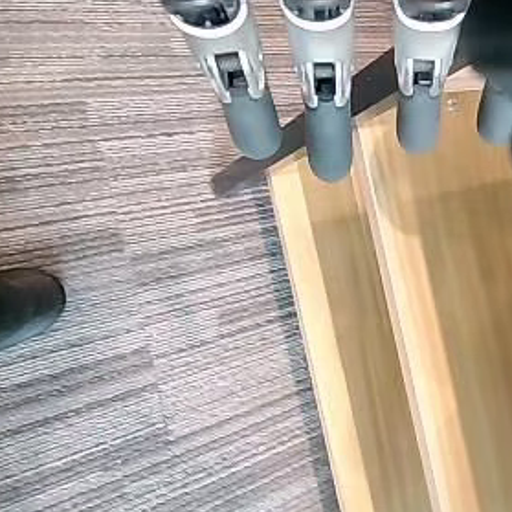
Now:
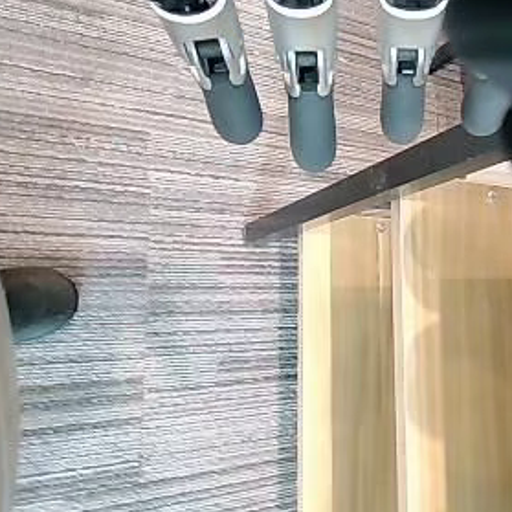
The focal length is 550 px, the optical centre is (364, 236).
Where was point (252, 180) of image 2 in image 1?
[206, 130]
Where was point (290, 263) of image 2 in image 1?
[266, 207]
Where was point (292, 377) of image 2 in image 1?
[293, 314]
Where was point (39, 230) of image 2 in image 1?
[3, 227]
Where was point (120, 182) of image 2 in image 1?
[71, 160]
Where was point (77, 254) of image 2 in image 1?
[49, 242]
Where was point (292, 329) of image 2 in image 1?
[283, 270]
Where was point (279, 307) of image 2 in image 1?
[266, 252]
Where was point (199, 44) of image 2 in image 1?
moved
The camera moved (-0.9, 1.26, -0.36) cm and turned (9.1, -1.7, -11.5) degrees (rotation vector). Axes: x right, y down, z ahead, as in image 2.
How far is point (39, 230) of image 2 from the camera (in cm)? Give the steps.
Same point in image 1: (3, 227)
Lens distortion: small
With the camera's turn undone = (3, 227) rotated by (-9.1, 1.7, 11.5) degrees = (26, 244)
Disparity in y = 244 - 230 = 14 px
Pixels from centre = 244 - 236 = 8 px
Depth = (focal length * move down - pixels from centre * move ahead) / disparity = (550 * 1.26 - 8 * (-0.36)) / 14 = (693 - (-2.88)) / 14 = 695.88 / 14 = 49.7 cm
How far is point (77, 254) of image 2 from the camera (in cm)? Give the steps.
Same point in image 1: (49, 242)
Lens distortion: small
With the camera's turn undone = (49, 242) rotated by (-9.1, 1.7, 11.5) degrees = (65, 268)
Disparity in y = 268 - 254 = 14 px
Pixels from centre = 268 - 236 = 32 px
Depth = (focal length * move down - pixels from centre * move ahead) / disparity = (550 * 1.26 - 32 * (-0.36)) / 14 = (693 - (-11.52)) / 14 = 704.52 / 14 = 50.3 cm
